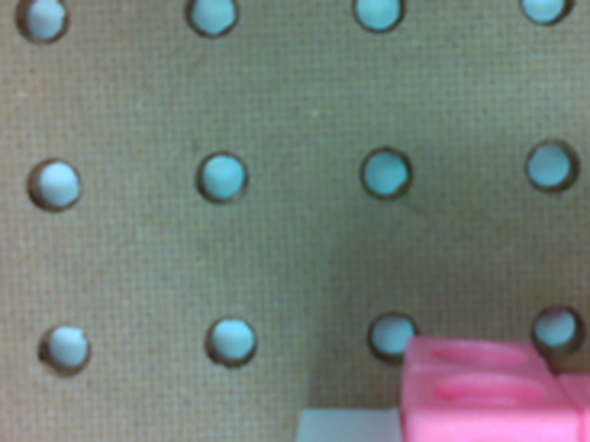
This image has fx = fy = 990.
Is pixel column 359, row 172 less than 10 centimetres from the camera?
no
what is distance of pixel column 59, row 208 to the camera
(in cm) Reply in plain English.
Roughly 15.6 centimetres.
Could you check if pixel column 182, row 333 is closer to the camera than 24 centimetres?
yes
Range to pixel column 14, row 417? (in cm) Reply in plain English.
Depth: 15.8 centimetres.
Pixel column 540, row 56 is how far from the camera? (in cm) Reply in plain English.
Looks like 14.6 centimetres.
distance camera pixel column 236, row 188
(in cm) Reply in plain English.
Roughly 15.4 centimetres from the viewpoint.
